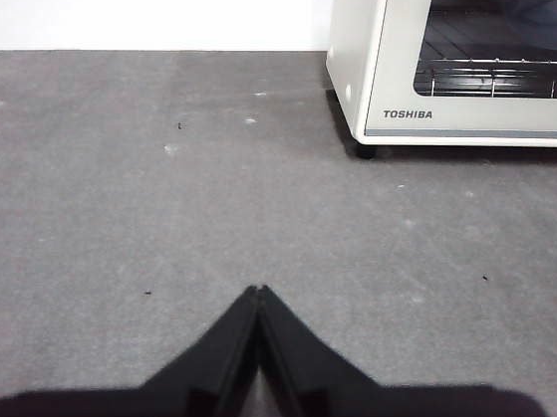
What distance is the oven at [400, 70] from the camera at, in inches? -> 14.1 inches
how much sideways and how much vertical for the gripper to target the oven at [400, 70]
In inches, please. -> Right: 4.4 inches; up: 1.9 inches
